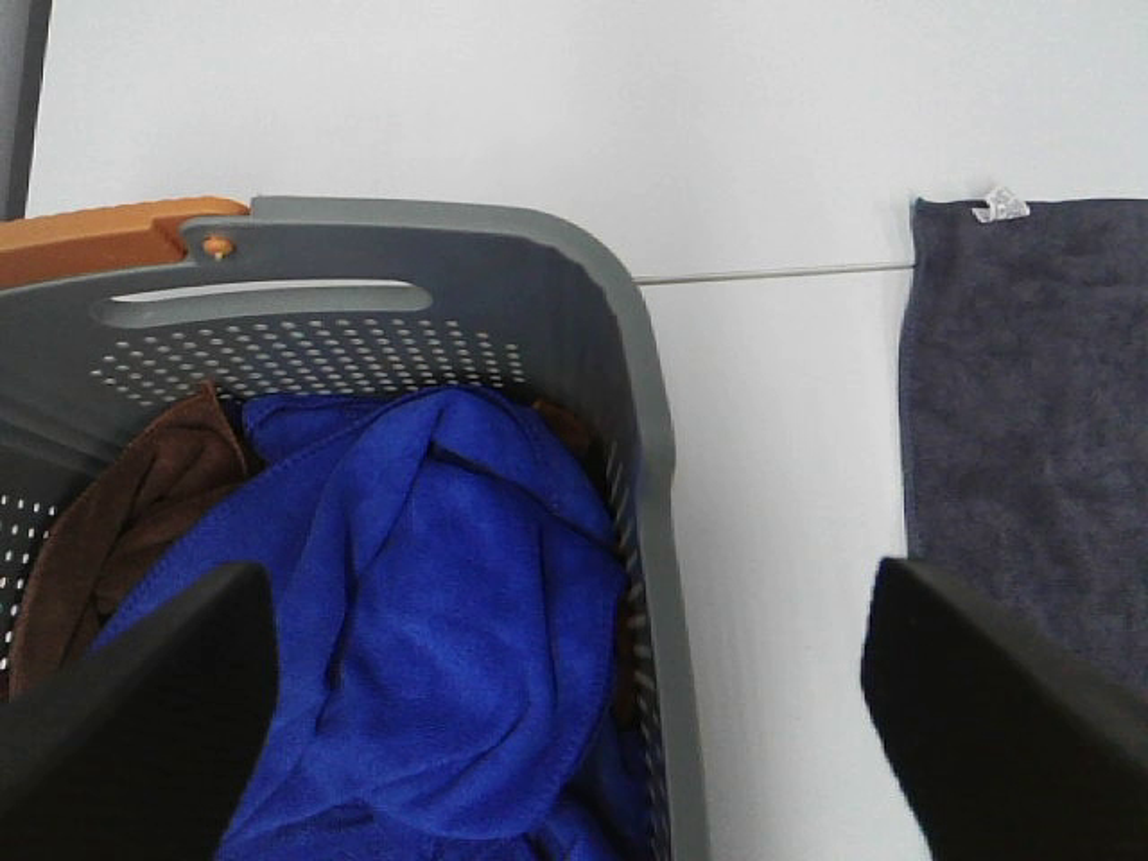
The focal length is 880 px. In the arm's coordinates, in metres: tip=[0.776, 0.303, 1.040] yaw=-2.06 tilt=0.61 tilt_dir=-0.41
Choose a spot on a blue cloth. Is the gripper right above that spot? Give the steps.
Blue cloth: pixel (411, 592)
Where the gripper would land: (588, 619)
Offset right in the image ≈ -0.070 m
Offset up in the image ≈ 0.010 m
Image right, in the arm's axes = (cos(yaw), sin(yaw)) = (cos(-2.06), sin(-2.06)) = (-0.470, -0.883)
Image up, in the arm's axes = (-sin(yaw), cos(yaw)) = (0.883, -0.470)
Move = offset right · image right + offset up · image up = -0.070 · (-0.470, -0.883) + 0.010 · (0.883, -0.470) = (0.042, 0.057) m
New position = tip + move = (0.776, 0.303) + (0.042, 0.057) = (0.818, 0.360) m
Distance to move = √(0.042² + 0.057²) = 0.071 m
Lined up (within 0.02 m)? 0.071 ≥ 0.02, so no
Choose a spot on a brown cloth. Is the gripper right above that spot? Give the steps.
Brown cloth: pixel (128, 521)
Where the gripper would land: (588, 619)
Offset right in the image ≈ -0.193 m
Offset up in the image ≈ 0.039 m
Image right, in the arm's axes = (cos(yaw), sin(yaw)) = (cos(-2.06), sin(-2.06)) = (-0.470, -0.883)
Image up, in the arm's axes = (-sin(yaw), cos(yaw)) = (0.883, -0.470)
Move = offset right · image right + offset up · image up = -0.193 · (-0.470, -0.883) + 0.039 · (0.883, -0.470) = (0.125, 0.152) m
New position = tip + move = (0.776, 0.303) + (0.125, 0.152) = (0.901, 0.455) m
Distance to move = √(0.125² + 0.152²) = 0.197 m
Lined up (within 0.02 m)? 0.197 ≥ 0.02, so no
